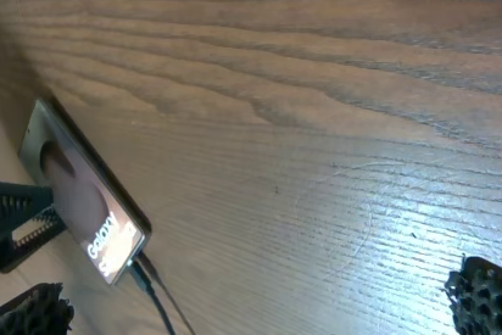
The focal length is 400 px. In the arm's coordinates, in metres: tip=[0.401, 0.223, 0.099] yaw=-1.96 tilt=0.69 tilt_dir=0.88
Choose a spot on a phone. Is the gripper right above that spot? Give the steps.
Phone: pixel (100, 213)
Going straight down, the gripper lands at: (392, 195)
Gap right in the image ≈ -0.228 m
Gap up in the image ≈ -0.062 m
Image right, in the arm's axes = (cos(yaw), sin(yaw)) = (cos(-1.96), sin(-1.96)) = (-0.379, -0.925)
Image up, in the arm's axes = (-sin(yaw), cos(yaw)) = (0.925, -0.379)
Move = gap right * image right + gap up * image up = -0.228 * (-0.379, -0.925) + (-0.062) * (0.925, -0.379) = (0.029, 0.234) m
Goal = tip + move = (0.401, 0.223) + (0.029, 0.234) = (0.430, 0.457) m
Length of the move = sqrt(0.029^2 + 0.234^2) = 0.236 m
Lined up (within 0.02 m)? 0.236 >= 0.02, so no
